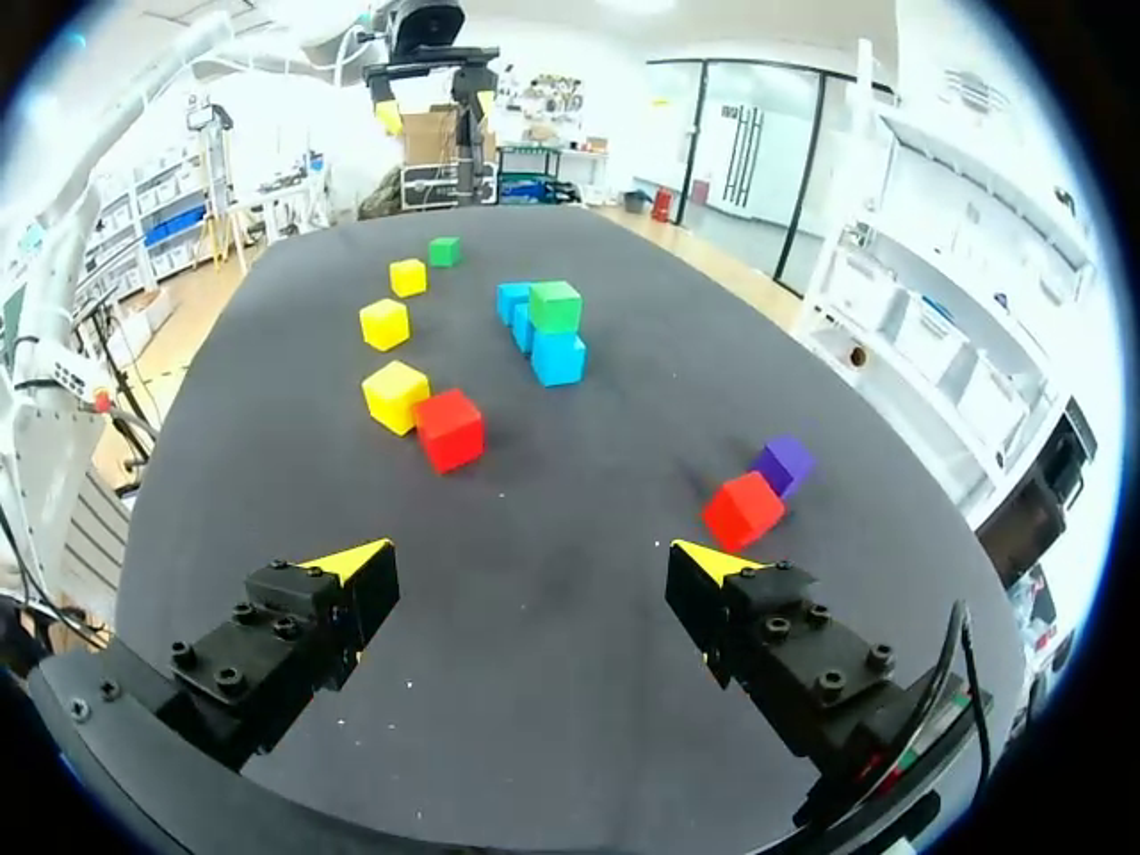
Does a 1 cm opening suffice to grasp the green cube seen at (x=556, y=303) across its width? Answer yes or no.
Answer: No.
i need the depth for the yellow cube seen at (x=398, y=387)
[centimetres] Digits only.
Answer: 20.8
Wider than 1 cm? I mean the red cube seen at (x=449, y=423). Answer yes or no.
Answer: Yes.
